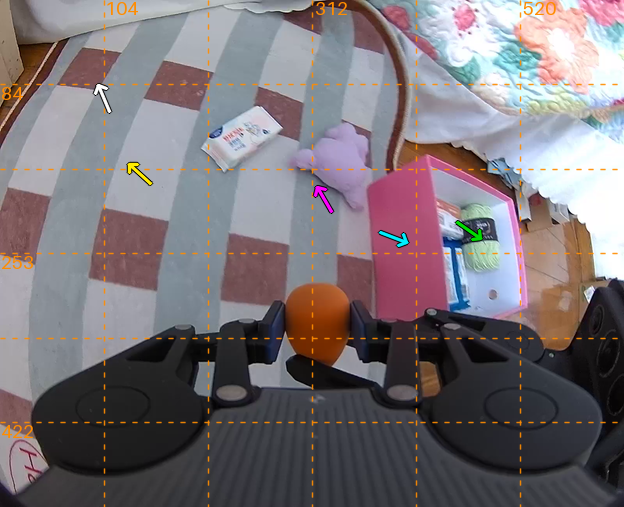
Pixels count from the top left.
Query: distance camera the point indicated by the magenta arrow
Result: about 35.5 centimetres
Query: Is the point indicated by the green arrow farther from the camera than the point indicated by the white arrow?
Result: yep
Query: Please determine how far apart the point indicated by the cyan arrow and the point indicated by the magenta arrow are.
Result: about 12.6 centimetres
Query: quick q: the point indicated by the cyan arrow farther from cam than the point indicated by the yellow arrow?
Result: yep
